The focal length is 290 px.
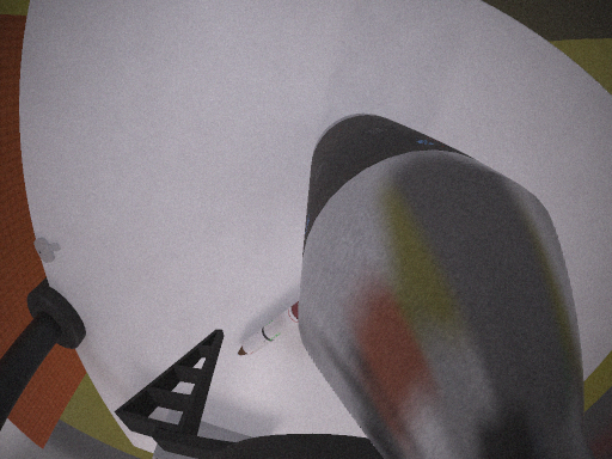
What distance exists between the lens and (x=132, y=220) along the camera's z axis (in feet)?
0.65

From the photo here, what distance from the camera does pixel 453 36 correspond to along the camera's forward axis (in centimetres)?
13.4

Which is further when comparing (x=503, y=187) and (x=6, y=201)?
(x=6, y=201)

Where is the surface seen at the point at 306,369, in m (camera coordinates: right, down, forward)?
(0.001, 0.138, 0.265)

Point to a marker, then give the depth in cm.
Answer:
[270, 331], 22.4 cm

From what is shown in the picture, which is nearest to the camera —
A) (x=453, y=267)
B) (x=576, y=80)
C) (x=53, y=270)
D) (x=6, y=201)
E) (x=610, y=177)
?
(x=453, y=267)

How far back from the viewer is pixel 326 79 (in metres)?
0.15

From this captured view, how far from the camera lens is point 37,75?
0.469 ft

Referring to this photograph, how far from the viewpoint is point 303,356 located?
256 millimetres

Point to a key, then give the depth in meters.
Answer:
(46, 249), 0.214 meters

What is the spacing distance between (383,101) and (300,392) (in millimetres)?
289

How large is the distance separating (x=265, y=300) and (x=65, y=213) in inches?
7.78

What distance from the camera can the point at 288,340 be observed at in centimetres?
24.6

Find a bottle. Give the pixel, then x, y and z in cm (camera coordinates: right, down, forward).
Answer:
[438,300], at (1.7, 0.9, 3.4)

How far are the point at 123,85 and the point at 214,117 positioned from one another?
0.07m

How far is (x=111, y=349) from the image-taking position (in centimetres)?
27.9

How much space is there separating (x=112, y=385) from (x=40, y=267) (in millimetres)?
311

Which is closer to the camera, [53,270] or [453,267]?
[453,267]

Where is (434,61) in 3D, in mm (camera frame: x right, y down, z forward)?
(76, -100, 143)

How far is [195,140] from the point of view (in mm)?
171
